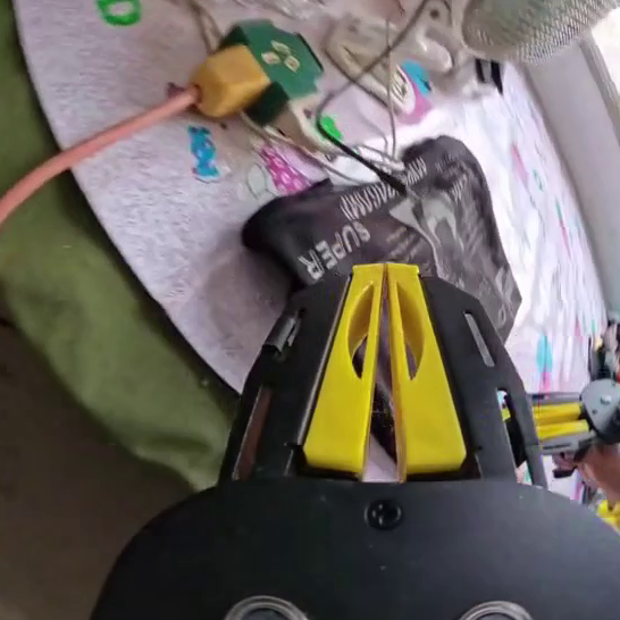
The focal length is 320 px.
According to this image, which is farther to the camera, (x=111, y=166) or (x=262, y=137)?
(x=262, y=137)

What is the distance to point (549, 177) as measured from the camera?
961 mm

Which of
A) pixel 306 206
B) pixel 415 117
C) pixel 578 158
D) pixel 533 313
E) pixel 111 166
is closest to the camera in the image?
pixel 111 166

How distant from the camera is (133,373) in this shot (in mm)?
173

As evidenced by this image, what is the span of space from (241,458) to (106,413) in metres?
0.139

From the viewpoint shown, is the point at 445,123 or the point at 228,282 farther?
the point at 445,123

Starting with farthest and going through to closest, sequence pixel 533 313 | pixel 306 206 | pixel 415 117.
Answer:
pixel 533 313, pixel 415 117, pixel 306 206

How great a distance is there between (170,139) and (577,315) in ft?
4.224

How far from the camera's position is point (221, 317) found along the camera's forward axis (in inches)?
8.03

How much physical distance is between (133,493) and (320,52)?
42.6 cm

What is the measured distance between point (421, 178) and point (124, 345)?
0.323 metres

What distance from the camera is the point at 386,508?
5.2cm

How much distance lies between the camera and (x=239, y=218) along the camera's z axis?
0.712 ft

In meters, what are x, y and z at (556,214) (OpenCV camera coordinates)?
(0.920, -0.348, 0.923)

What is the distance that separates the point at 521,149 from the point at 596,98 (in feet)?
4.190

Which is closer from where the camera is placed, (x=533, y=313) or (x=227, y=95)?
(x=227, y=95)

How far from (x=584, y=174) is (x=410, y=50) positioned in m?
2.018

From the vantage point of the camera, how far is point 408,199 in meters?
0.297

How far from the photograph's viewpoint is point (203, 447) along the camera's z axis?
189 mm

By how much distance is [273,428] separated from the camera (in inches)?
2.88

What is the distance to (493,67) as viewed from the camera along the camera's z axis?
0.434 m

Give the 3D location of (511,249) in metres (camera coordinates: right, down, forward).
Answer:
(0.400, -0.116, 0.544)

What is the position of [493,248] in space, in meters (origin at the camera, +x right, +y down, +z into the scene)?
(0.279, -0.092, 0.428)
